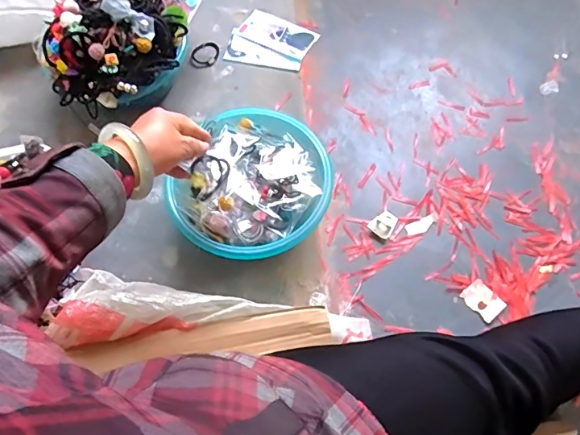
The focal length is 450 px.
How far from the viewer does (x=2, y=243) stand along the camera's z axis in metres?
0.32

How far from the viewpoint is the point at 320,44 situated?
3.467ft

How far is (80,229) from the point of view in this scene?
37.0 cm

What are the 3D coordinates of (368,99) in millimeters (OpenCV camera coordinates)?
(174, -262, 994)

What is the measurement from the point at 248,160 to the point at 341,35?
606mm

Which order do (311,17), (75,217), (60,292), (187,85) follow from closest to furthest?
(75,217)
(60,292)
(187,85)
(311,17)

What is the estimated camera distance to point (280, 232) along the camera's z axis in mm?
597

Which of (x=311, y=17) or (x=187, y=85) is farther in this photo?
(x=311, y=17)

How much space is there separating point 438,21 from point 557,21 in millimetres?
293

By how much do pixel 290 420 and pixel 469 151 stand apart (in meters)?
0.75

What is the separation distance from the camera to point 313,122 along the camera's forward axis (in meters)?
0.97

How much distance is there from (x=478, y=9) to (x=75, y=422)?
4.008ft

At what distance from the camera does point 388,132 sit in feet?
3.14

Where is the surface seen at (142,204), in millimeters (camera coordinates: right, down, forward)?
(-222, -20, 672)

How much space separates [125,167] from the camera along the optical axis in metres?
0.40

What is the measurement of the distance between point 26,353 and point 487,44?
1133 mm

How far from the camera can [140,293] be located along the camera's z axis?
546 millimetres

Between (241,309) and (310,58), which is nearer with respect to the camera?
(241,309)

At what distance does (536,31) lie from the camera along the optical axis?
42.47 inches

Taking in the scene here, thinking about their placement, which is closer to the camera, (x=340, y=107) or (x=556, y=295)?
(x=556, y=295)

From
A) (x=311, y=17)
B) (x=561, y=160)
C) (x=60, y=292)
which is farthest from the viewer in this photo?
(x=311, y=17)

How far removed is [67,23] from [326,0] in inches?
27.57

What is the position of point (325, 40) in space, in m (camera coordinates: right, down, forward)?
(0.085, -0.418, 1.059)
